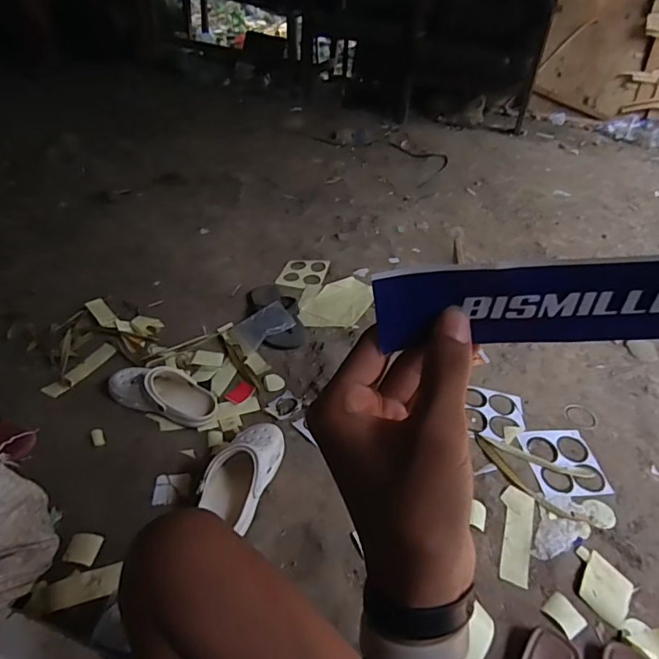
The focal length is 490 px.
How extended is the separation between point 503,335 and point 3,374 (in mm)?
1129

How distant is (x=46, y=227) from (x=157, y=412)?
870 mm

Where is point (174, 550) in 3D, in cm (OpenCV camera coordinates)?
(-14.8, 21.0, 47.0)

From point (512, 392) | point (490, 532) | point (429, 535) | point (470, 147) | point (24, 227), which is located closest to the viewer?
point (429, 535)

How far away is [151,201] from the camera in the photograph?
5.571ft

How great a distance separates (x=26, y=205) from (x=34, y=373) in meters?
0.800

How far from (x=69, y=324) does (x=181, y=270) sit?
343 mm

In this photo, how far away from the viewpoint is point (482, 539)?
2.615ft

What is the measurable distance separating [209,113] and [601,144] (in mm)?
1881

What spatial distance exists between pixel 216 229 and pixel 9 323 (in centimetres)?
65.9

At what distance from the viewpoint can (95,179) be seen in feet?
5.824

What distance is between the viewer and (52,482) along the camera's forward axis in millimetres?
830

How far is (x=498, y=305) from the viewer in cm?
23.7

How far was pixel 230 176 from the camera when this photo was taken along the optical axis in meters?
1.916

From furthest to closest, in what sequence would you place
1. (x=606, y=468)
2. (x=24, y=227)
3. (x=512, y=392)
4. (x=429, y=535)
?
(x=24, y=227)
(x=512, y=392)
(x=606, y=468)
(x=429, y=535)

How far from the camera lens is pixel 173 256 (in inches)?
56.62

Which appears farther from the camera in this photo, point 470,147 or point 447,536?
point 470,147

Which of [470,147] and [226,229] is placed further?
[470,147]

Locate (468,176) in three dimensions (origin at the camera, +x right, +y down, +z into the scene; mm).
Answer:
(547, -608, 1936)

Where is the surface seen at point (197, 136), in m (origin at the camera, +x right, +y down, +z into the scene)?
(-0.584, -0.859, 2.154)

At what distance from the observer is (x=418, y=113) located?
8.028 feet

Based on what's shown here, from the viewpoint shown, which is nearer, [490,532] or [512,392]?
[490,532]

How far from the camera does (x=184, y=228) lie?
1.569 m
